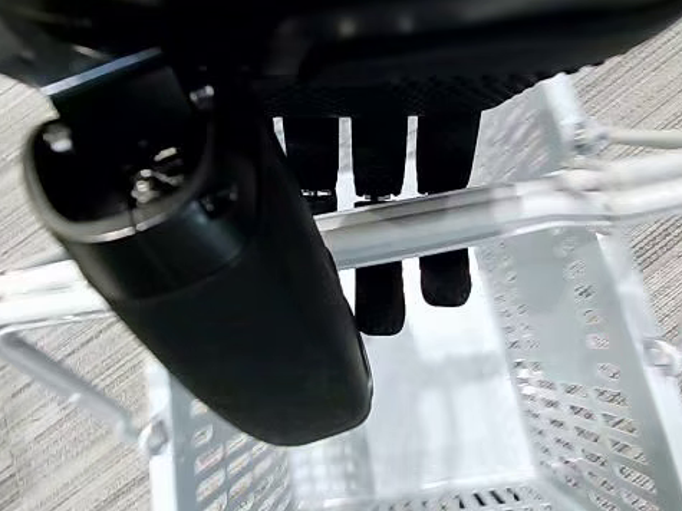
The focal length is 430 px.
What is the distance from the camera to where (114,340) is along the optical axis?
83.0 cm

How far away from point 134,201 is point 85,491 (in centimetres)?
85.6

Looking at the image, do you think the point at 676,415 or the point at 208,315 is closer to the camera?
the point at 208,315

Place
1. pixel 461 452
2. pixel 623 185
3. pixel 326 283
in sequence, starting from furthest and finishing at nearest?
pixel 461 452, pixel 623 185, pixel 326 283

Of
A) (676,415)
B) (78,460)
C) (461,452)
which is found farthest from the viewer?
(78,460)

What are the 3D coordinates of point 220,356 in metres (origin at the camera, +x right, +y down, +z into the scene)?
(-0.019, 0.016, 0.068)

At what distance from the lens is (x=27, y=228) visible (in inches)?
40.67

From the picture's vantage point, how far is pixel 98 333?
849 mm

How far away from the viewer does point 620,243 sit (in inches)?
7.41

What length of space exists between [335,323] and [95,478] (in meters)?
0.830

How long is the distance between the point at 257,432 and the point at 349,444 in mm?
333

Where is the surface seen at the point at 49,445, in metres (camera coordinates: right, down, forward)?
(-0.510, 0.332, 0.767)

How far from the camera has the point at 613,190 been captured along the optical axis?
4.04 inches

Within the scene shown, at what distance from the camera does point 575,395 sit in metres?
0.249

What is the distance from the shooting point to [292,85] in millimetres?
61

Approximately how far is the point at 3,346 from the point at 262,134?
12.4 cm

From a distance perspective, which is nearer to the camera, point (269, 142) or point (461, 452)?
point (269, 142)

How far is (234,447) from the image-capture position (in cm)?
25.2

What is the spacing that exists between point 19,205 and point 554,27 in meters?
1.317

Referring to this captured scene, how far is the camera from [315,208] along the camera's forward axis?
0.422ft

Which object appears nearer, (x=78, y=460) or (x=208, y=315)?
(x=208, y=315)

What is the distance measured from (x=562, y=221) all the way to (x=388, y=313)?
0.186 feet

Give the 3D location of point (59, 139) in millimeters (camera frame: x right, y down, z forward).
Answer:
(-35, -15, 55)
